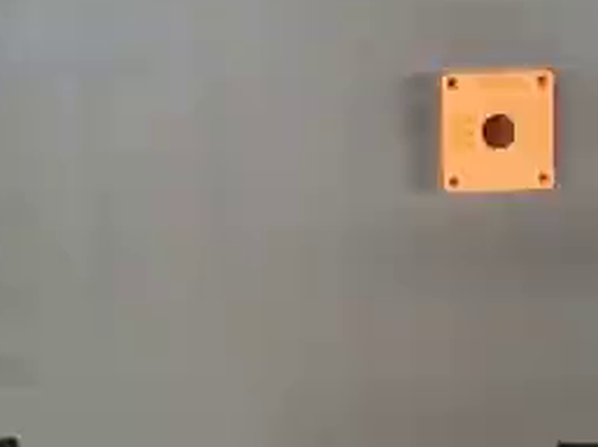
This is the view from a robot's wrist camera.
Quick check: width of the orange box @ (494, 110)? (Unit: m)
0.072m

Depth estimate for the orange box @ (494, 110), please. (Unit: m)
0.577m

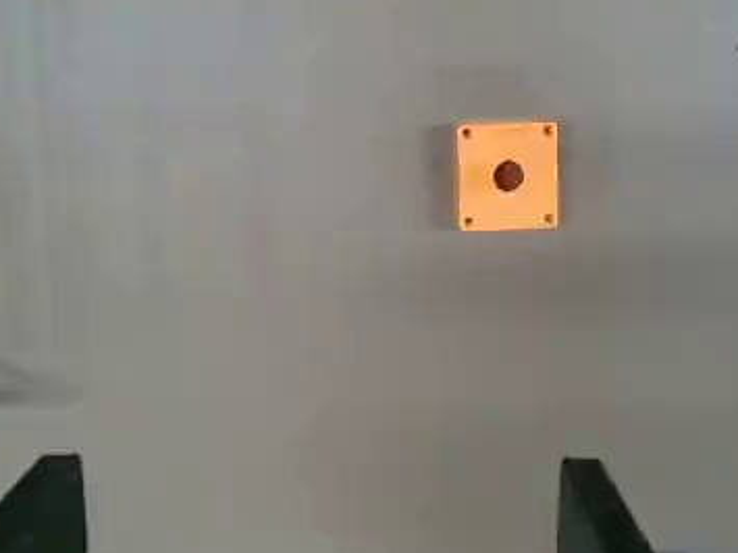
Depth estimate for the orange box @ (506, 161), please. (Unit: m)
0.577m

